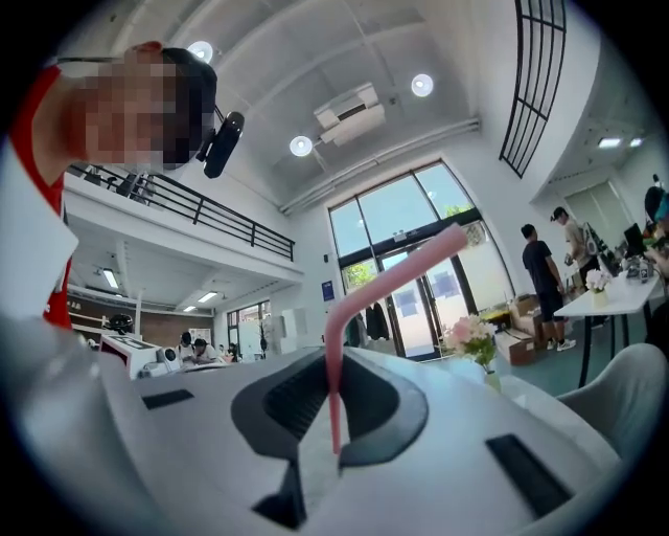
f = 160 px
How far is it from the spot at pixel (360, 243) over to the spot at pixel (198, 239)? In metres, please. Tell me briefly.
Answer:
Around 3.36 m.
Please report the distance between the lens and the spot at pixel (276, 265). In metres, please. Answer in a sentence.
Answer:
The camera is 3.50 m from the spot at pixel (276, 265).
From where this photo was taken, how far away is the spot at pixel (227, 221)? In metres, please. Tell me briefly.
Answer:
About 2.86 m from the camera.
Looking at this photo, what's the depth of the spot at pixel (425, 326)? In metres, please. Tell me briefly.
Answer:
2.85 m from the camera.
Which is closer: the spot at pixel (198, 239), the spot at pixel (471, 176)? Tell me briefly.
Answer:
Looks like the spot at pixel (198, 239).
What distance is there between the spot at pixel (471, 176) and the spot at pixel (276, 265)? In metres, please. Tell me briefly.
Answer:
Approximately 4.96 m.
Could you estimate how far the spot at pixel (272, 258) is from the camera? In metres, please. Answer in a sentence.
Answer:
I'd estimate 3.40 m.
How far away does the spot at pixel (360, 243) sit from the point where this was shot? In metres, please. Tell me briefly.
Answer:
About 3.85 m from the camera.
